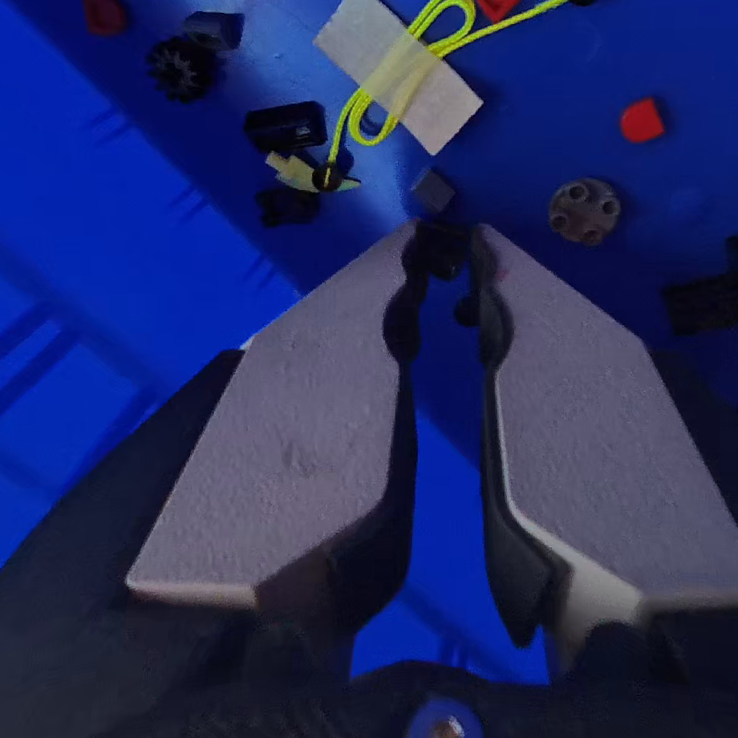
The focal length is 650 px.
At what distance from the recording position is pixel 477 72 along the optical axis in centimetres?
12.7

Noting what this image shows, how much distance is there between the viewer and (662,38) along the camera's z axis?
11.4cm

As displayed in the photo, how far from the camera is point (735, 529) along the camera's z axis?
6.8 cm

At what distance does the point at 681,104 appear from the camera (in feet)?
0.40

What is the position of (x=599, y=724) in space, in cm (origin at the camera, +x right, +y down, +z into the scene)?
(1.9, 2.7, 5.2)

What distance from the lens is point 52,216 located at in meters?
0.13

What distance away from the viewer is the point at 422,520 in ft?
0.57

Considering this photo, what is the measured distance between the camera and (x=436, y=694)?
0.06 meters

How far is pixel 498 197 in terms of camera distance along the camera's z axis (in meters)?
0.14

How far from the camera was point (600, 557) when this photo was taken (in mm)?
67
